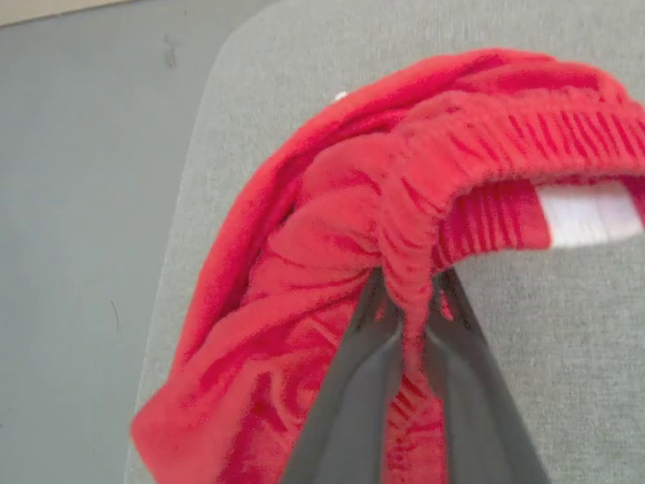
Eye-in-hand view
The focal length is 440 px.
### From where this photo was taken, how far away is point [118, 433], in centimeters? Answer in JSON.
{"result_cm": 69.1}

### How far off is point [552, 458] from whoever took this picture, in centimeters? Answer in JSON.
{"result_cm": 15.8}

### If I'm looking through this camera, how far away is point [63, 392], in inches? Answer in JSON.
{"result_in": 29.9}

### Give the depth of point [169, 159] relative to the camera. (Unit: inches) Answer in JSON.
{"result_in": 32.2}

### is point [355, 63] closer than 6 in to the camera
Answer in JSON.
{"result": false}

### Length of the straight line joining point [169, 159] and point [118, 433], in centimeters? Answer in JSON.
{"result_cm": 44.3}

